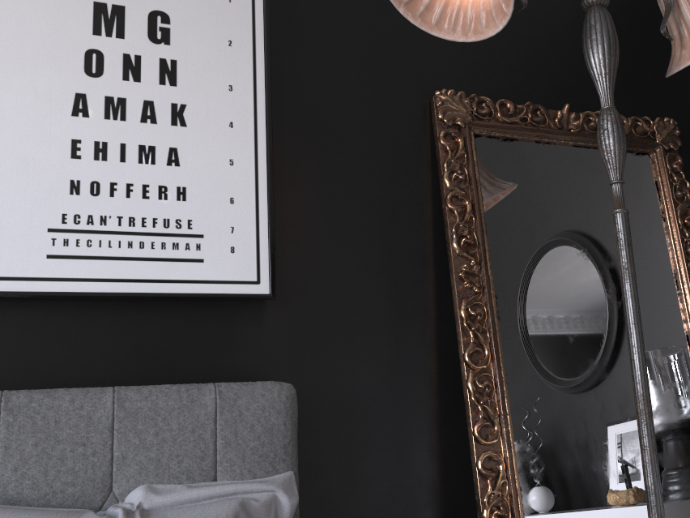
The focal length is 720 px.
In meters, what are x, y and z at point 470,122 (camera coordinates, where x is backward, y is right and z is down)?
(-2.26, 0.40, -0.43)

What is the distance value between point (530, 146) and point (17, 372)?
1.65m

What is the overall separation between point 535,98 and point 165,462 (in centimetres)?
167

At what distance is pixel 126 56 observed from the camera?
6.34 ft

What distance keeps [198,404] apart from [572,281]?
4.02ft

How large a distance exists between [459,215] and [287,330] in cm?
63

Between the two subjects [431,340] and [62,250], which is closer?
[62,250]

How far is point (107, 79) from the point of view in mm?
1904

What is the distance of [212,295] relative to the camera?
1875 millimetres

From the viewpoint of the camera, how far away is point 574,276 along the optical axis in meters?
2.26

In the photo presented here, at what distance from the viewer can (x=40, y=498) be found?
1.54 m

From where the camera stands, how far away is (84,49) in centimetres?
190

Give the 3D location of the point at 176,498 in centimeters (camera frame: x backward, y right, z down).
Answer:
(-159, -37, 52)

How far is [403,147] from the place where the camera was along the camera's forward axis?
2.23m

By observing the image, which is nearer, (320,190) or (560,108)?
(320,190)

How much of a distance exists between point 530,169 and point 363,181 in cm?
58

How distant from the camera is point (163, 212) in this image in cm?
188

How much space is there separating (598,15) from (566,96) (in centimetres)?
83

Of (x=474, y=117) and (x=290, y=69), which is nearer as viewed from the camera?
(x=290, y=69)

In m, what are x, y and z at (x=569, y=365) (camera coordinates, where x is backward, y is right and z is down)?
(-2.15, 0.68, 0.32)

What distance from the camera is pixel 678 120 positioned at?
2.65m

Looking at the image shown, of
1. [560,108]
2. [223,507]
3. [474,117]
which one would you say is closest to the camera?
[223,507]

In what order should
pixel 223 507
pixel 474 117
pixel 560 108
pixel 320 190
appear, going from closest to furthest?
pixel 223 507, pixel 320 190, pixel 474 117, pixel 560 108
